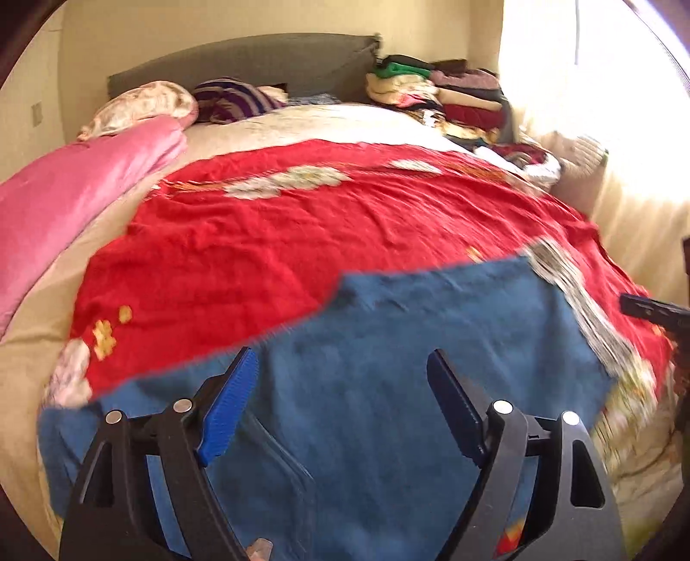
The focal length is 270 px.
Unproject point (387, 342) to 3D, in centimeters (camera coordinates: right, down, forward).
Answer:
(3.2, 4.1, 18.3)

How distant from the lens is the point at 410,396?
0.156m

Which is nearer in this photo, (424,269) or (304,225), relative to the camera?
(424,269)

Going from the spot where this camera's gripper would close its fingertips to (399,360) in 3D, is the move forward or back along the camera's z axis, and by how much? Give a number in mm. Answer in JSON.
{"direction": "forward", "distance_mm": 43}

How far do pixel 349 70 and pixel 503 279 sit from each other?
1.994 metres

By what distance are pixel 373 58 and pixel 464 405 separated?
2.217m

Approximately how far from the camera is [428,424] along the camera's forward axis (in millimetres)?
143

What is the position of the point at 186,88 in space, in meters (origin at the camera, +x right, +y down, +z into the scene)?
(-1.117, -1.399, 1.251)

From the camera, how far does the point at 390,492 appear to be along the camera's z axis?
0.379ft

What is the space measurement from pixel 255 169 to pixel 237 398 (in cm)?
47.3

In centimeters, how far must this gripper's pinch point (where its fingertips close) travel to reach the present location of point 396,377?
5.7

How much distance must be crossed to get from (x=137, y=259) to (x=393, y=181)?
0.399 m

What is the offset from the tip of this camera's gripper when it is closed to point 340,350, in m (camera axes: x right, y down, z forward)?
(-0.001, 0.010, 0.048)

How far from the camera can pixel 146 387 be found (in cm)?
13.8

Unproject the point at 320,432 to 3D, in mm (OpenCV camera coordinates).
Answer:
(-13, 87, 139)

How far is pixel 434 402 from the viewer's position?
5.95 inches

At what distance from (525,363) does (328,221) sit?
258mm

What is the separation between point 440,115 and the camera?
1328 millimetres

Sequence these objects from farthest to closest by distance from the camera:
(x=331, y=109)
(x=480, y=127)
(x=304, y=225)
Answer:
(x=480, y=127) → (x=331, y=109) → (x=304, y=225)

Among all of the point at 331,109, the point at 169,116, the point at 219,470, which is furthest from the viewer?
the point at 331,109

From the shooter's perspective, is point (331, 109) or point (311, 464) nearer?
point (311, 464)

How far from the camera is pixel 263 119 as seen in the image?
1.046 meters

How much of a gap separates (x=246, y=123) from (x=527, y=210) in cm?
114.8

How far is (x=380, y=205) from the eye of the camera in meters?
0.351

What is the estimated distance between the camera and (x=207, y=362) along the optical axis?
0.161 metres

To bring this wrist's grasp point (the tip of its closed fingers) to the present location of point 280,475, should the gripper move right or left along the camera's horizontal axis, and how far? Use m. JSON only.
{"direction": "left", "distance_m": 0.035}

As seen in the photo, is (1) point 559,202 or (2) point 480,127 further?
(2) point 480,127
